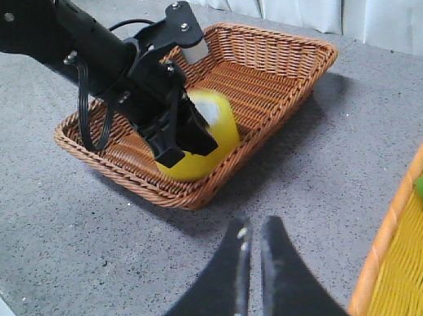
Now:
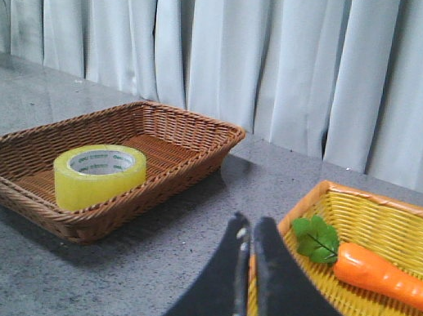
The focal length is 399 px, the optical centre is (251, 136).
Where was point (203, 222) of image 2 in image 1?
[306, 168]
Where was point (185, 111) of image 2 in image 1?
[263, 28]
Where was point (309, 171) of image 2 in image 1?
[418, 79]
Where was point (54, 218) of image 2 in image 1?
[162, 204]
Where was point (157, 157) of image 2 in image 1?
[243, 91]
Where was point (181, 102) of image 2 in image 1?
[254, 6]
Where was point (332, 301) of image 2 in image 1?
out of view
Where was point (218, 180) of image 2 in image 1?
[313, 108]
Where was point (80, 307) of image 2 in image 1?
hidden
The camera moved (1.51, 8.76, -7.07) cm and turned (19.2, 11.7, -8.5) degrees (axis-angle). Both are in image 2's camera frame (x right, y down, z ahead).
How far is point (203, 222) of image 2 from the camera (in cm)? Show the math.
In image 1: (306, 168)
Lens distortion: small
With the camera's turn undone = (306, 168) rotated by (-19.2, -11.7, 8.5) degrees = (208, 314)
Disparity in y = 314 - 222 = 92 px
Pixels from centre = 314 - 136 = 178 px
Depth = (focal length * move down - pixels from centre * move ahead) / disparity = (399 * 8.76 - 178 * (-7.07)) / 92 = (3495.24 - (-1258.46)) / 92 = 4753.7 / 92 = 51.7 cm
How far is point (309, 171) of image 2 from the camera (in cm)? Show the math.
In image 1: (418, 79)
Lens distortion: small
With the camera's turn undone = (418, 79) rotated by (-19.2, -11.7, 8.5) degrees = (327, 232)
Disparity in y = 232 - 171 = 61 px
Pixels from centre = 232 - 136 = 96 px
Depth = (focal length * move down - pixels from centre * move ahead) / disparity = (399 * 8.76 - 96 * (-7.07)) / 61 = (3495.24 - (-678.72)) / 61 = 4173.96 / 61 = 68.4 cm
